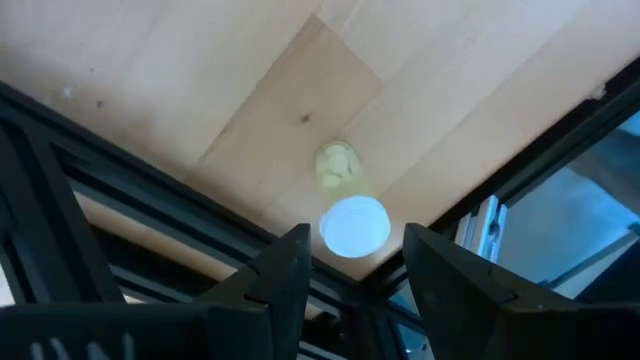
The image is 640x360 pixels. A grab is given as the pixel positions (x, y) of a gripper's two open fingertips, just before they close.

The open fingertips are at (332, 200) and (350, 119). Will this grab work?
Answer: Yes

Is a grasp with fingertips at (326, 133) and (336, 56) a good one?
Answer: No

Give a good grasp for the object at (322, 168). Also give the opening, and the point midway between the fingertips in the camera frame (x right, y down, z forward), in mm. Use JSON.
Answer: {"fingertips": [[334, 191], [347, 130]], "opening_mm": 38, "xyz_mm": [10, -11, 175]}

